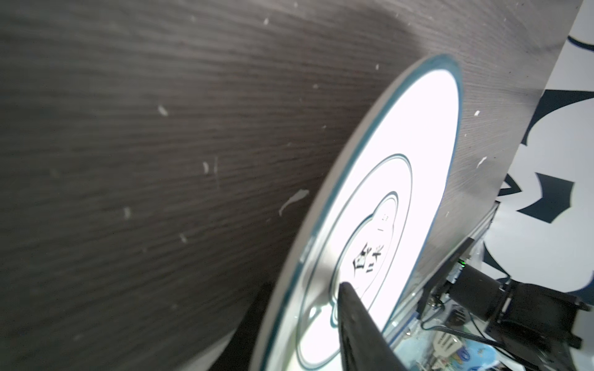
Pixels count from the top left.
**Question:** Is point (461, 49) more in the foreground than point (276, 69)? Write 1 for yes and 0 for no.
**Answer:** 0

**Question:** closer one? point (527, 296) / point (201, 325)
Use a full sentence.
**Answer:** Weighing point (527, 296) against point (201, 325) for camera distance, the nearer is point (201, 325).

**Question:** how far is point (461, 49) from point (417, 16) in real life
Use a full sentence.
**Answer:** Taking depth into account, point (417, 16) and point (461, 49) are 6.3 centimetres apart.

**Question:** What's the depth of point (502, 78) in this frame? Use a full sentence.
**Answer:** From where the picture was taken, point (502, 78) is about 21.4 centimetres away.

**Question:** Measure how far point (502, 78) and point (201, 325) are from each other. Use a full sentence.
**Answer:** A straight line from point (502, 78) to point (201, 325) would be 31.6 centimetres long.

